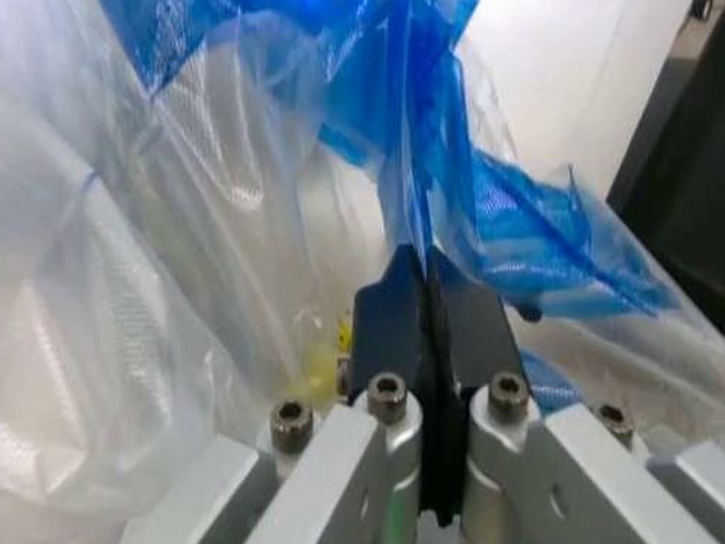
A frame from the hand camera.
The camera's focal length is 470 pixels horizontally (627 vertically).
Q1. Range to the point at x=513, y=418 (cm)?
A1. 8.5 cm

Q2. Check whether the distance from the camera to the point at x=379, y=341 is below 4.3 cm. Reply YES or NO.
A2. NO

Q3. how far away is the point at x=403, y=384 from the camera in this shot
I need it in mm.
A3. 89 mm

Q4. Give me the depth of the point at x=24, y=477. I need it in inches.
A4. 8.4 in

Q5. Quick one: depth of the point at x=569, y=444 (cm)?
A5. 7.1 cm

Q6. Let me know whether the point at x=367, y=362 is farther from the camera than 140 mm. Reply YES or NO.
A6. NO

